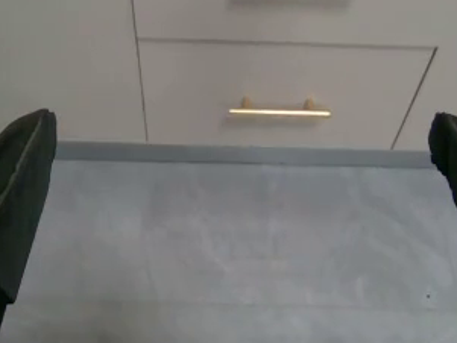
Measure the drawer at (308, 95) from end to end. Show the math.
Real size ≈ 38.7 cm
Edge pixels: (145, 92), (412, 98)
Apparent size = √((412 - 145)² + (98 - 92)²) = 267 px
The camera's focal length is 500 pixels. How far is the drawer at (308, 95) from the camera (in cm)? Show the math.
Depth = focal length · real size / apparent size = 500 · 38.7 / 267 = 72.5 cm
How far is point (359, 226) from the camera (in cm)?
83.2
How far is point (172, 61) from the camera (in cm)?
67.1
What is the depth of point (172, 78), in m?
0.692
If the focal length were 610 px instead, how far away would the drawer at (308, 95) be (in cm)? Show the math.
Depth = focal length · real size / apparent size = 610 · 38.7 / 267 = 88.4 cm
